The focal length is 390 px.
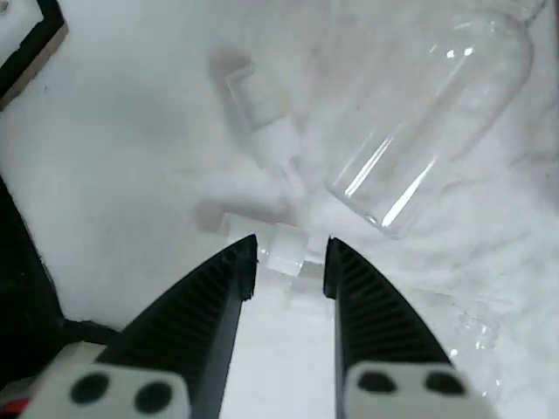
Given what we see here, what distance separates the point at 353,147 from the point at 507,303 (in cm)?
13.2

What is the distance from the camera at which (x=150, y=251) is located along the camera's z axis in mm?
201

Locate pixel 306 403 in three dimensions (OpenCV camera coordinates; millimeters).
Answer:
(11, 114, 233)

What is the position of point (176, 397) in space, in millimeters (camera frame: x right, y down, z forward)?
(-20, 34, 72)

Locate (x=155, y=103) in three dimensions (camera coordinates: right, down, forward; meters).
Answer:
(-0.062, -0.050, 0.186)

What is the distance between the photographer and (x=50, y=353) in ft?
0.664

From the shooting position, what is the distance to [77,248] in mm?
199

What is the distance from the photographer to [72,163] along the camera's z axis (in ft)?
0.623

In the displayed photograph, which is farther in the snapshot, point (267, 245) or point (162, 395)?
point (267, 245)

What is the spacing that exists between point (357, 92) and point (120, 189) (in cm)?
12.5

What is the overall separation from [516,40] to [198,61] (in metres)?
0.155

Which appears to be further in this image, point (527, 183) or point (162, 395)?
point (527, 183)

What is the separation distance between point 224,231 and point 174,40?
9.3cm

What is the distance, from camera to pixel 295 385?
0.232m

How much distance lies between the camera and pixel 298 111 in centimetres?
19.0

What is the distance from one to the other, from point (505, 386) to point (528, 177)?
129 mm

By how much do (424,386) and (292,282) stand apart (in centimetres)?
14.6

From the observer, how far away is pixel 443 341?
0.230 meters

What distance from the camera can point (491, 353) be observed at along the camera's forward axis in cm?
23.5

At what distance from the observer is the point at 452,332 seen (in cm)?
22.9
